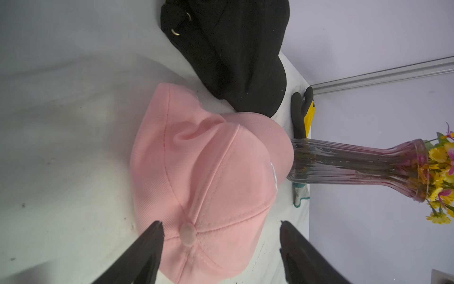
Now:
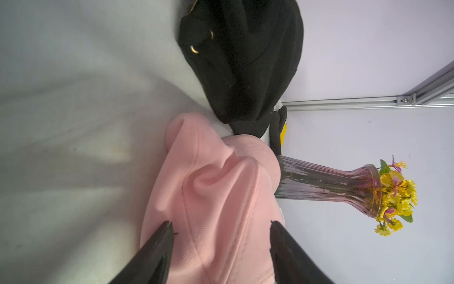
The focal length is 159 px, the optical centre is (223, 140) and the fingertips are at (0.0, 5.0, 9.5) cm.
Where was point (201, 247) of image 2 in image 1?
[176, 185]
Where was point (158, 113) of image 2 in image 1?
[146, 86]
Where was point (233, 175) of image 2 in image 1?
[210, 132]
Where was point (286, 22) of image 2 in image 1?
out of view
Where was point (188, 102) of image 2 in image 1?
[178, 79]
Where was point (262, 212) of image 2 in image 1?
[238, 165]
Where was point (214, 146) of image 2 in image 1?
[187, 106]
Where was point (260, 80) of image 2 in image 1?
[227, 44]
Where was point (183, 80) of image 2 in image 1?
[171, 60]
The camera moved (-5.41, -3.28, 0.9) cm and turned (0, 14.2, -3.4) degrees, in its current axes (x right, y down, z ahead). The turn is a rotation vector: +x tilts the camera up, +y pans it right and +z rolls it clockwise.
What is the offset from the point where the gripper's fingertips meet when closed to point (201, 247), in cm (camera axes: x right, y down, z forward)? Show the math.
In image 1: (176, 185)
Lens distortion: small
Corrected for the turn = (176, 185) rotated by (0, -14.2, 3.4) degrees = (126, 186)
Shift in x = 126 - 201 = -75 px
Pixels from centre = 126 - 223 = -97 px
Depth = (focal length · move right - pixels from centre · move ahead) / shift = (159 · (-5.41) - (-97) · 0.9) / (-75) = (-860.19 - (-87.3)) / (-75) = -772.89 / (-75) = 10.3 cm
Right of the camera ≈ -1.4 cm
Down from the camera ≈ 6.5 cm
Offset = (right, down, depth) - fingertips = (-1.4, 6.5, 10.3) - (0.0, 5.0, 9.5) = (-1.4, 1.5, 0.8) cm
Would the fingertips close on that exact spot? maybe
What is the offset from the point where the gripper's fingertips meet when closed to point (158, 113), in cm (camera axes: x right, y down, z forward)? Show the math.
In image 1: (146, 86)
Lens distortion: small
Corrected for the turn = (146, 86) rotated by (0, -14.2, 3.4) degrees = (94, 70)
Shift in x = 94 - 158 = -64 px
Pixels from centre = 94 - 223 = -129 px
Depth = (focal length · move right - pixels from centre · move ahead) / shift = (159 · (-5.41) - (-129) · 0.9) / (-64) = (-860.19 - (-116.1)) / (-64) = -744.09 / (-64) = 11.6 cm
Right of the camera = (x - centre x) · depth / focal length = (158 - 223) · 11.6 / 159 = -4.7 cm
Down from the camera = (y - centre y) · depth / focal length = (113 - 140) · 11.6 / 159 = -2.0 cm
Offset = (right, down, depth) - fingertips = (-4.7, -2.0, 11.6) - (0.0, 5.0, 9.5) = (-4.7, -7.0, 2.1) cm
Would the fingertips close on that exact spot? no
